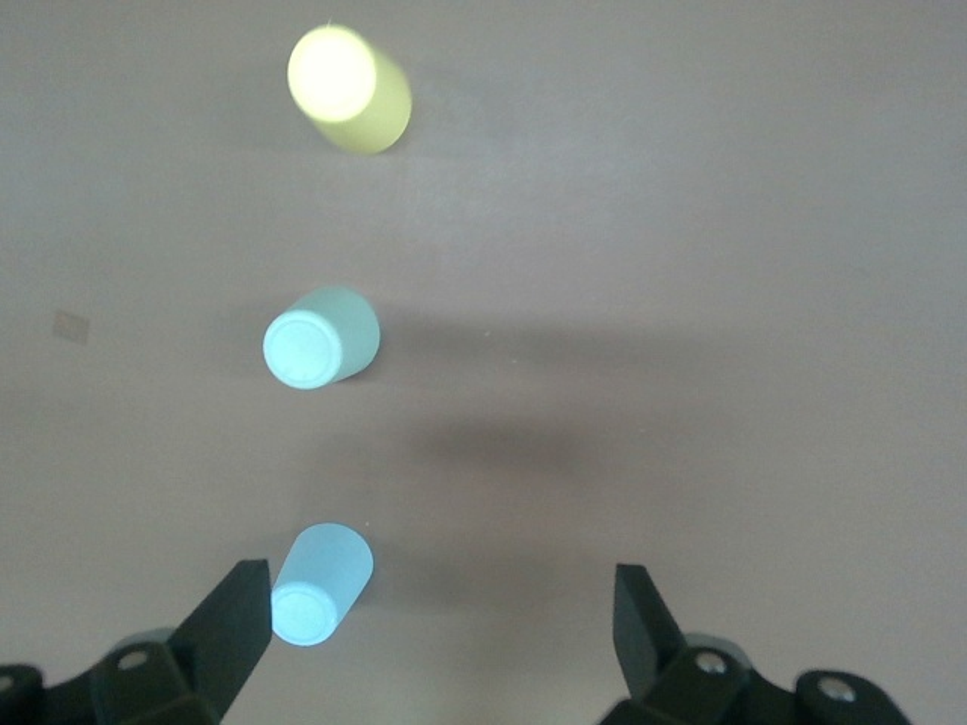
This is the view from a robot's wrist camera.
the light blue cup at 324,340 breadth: 6.5 cm
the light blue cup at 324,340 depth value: 39.9 cm
